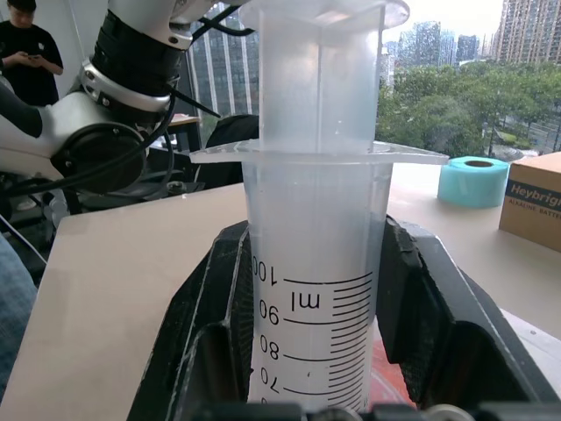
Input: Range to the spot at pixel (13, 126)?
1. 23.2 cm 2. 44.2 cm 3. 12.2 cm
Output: 1
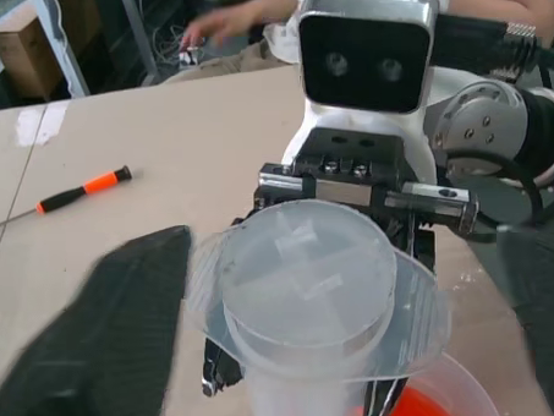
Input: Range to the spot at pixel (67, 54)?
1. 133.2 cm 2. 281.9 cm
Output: 1
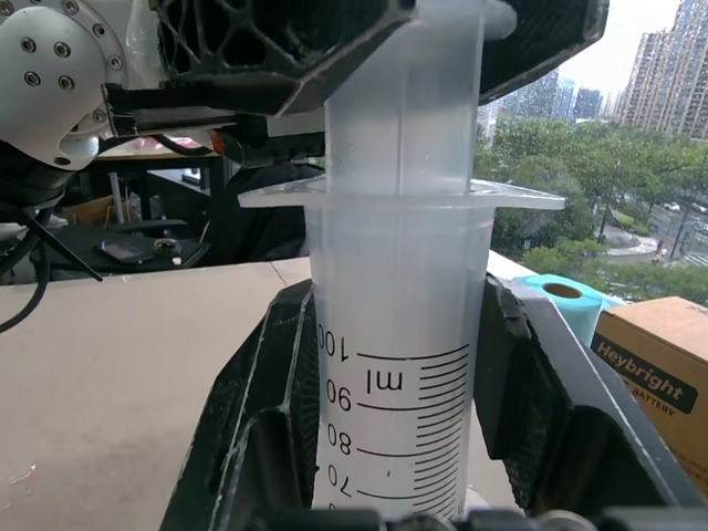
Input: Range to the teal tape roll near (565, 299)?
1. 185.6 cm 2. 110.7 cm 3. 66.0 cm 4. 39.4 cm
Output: 4
